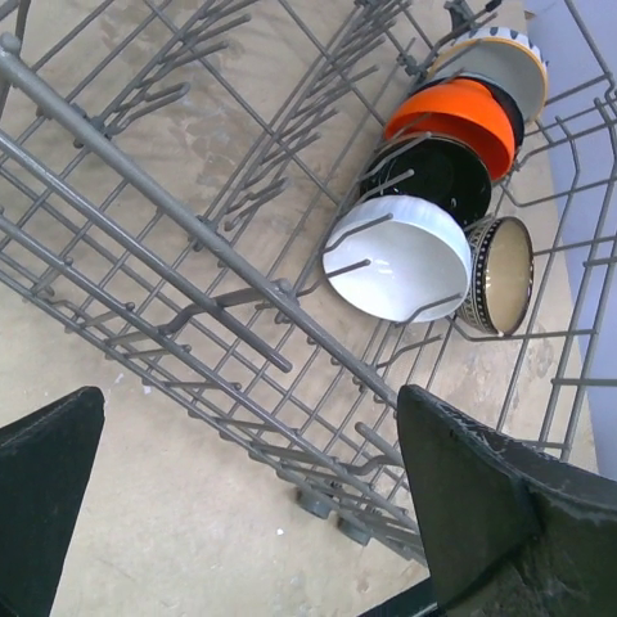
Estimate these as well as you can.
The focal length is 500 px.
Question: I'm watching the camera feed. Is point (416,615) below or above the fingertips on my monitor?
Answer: Below

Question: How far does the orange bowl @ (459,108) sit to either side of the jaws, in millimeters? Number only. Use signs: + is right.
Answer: 160

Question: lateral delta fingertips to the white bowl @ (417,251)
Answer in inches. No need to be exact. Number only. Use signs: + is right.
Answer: 5

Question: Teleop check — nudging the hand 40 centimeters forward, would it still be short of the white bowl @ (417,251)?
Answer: Nope

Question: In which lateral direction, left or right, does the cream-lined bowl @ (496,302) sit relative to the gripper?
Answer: right

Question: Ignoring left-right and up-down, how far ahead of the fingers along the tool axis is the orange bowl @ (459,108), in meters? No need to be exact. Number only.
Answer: 0.31

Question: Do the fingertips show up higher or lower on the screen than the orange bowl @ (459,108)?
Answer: Lower

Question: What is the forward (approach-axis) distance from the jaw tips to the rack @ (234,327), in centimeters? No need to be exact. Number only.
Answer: 4

